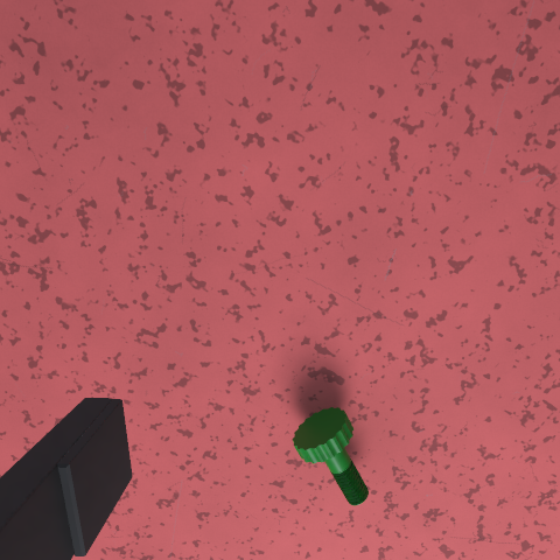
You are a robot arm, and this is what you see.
| TCP lateral offset to the bolt (centimeters) | 0.6 to the left |
| TCP lateral offset to point (x=162, y=523) (centimeters) | 9.8 to the left |
| TCP lateral offset to point (x=60, y=103) (centimeters) | 11.6 to the left |
| forward reach from the jaw tips to point (x=162, y=523) (centimeters) | 10.3 |
| the bolt camera range (centimeters) | 19.7 |
